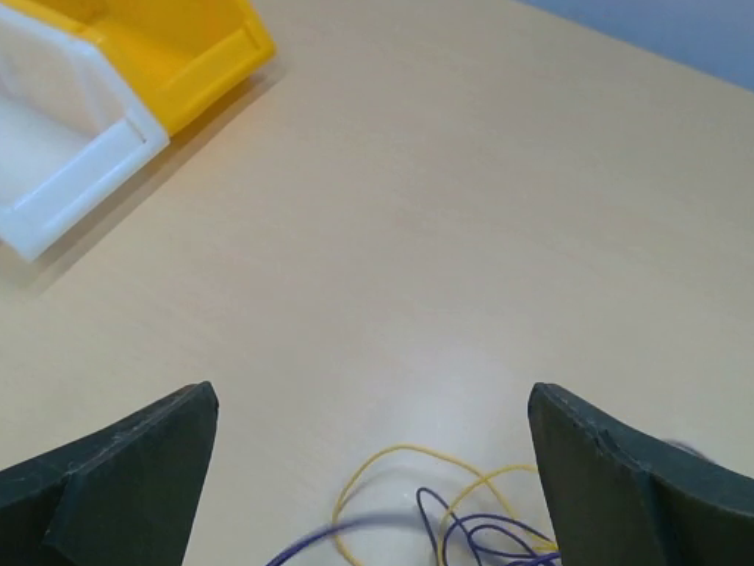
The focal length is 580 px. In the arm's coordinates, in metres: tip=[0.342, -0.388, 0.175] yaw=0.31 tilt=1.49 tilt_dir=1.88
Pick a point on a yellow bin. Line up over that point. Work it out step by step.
Yellow bin: pixel (182, 36)
Spot straight below the gripper: (369, 548)
Error right in the image ~ -0.157 m
Error up in the image ~ 0.381 m
Image right, in the arm's axes = (cos(yaw), sin(yaw)) = (cos(0.31), sin(0.31)) = (0.952, 0.305)
Image up, in the arm's axes = (-sin(yaw), cos(yaw)) = (-0.305, 0.952)
Move = error right * image right + error up * image up = -0.157 * (0.952, 0.305) + 0.381 * (-0.305, 0.952) = (-0.266, 0.315) m
New position = tip + move = (0.342, -0.388) + (-0.266, 0.315) = (0.076, -0.073) m
Length of the move = sqrt((-0.266)**2 + 0.315**2) = 0.412 m
Lined up before moving (within 0.02 m)? 0.412 >= 0.02, so no
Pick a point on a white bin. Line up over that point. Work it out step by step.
White bin: pixel (33, 128)
Spot straight below the gripper: (369, 548)
Error right in the image ~ -0.246 m
Error up in the image ~ 0.280 m
Image right, in the arm's axes = (cos(yaw), sin(yaw)) = (cos(0.31), sin(0.31)) = (0.952, 0.305)
Image up, in the arm's axes = (-sin(yaw), cos(yaw)) = (-0.305, 0.952)
Move = error right * image right + error up * image up = -0.246 * (0.952, 0.305) + 0.280 * (-0.305, 0.952) = (-0.320, 0.192) m
New position = tip + move = (0.342, -0.388) + (-0.320, 0.192) = (0.022, -0.196) m
Length of the move = sqrt((-0.320)**2 + 0.192**2) = 0.373 m
Lined up before moving (within 0.02 m)? 0.373 >= 0.02, so no
